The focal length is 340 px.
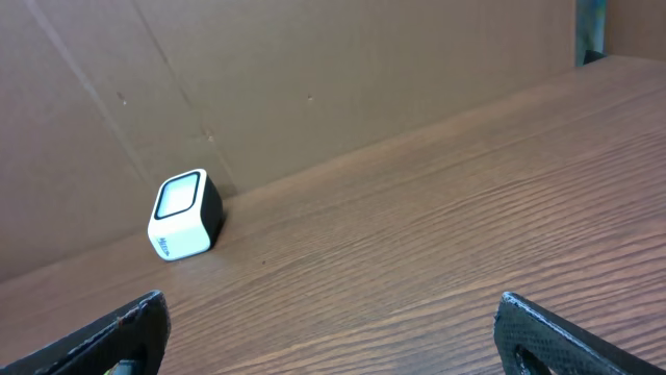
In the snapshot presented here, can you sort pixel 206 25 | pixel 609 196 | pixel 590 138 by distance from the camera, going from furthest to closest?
pixel 206 25 → pixel 590 138 → pixel 609 196

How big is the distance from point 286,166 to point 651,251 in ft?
1.689

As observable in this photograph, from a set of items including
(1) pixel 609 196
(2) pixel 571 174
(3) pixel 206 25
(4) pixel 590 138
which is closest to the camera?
(1) pixel 609 196

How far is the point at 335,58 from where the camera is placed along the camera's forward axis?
0.566 metres

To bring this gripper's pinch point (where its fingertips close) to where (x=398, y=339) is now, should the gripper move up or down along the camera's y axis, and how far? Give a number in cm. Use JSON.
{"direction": "down", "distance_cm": 9.3}

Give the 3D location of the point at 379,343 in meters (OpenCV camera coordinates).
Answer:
(0.042, 0.132, 0.284)

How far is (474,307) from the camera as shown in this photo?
0.281 metres

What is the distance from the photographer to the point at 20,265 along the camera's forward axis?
0.684 metres

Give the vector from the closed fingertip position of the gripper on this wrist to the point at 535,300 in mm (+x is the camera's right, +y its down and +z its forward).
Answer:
(165, 57, 174)

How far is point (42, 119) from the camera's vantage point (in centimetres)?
56.6

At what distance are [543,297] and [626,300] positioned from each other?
0.170 feet

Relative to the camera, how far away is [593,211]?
324mm

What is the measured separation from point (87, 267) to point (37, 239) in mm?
154

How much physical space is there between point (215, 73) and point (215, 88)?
0.024 meters

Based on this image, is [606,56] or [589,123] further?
[606,56]

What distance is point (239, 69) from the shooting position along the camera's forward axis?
561 mm

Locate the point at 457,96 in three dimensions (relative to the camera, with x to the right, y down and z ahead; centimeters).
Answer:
(23.2, -16.4, 61.4)

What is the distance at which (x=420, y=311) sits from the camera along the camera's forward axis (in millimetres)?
296

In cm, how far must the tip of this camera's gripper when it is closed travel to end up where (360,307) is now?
24.3

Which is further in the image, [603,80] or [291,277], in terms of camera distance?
[603,80]

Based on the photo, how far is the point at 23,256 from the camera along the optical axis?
676mm

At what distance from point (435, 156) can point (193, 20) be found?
432 mm

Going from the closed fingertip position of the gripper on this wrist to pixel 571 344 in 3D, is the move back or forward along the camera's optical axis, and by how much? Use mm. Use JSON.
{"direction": "back", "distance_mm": 30}

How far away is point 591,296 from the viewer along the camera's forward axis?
25.6 cm

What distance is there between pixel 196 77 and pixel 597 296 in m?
0.587

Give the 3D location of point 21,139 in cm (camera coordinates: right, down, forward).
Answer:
(-53.3, -8.1, 57.7)

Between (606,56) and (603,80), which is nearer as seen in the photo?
(603,80)
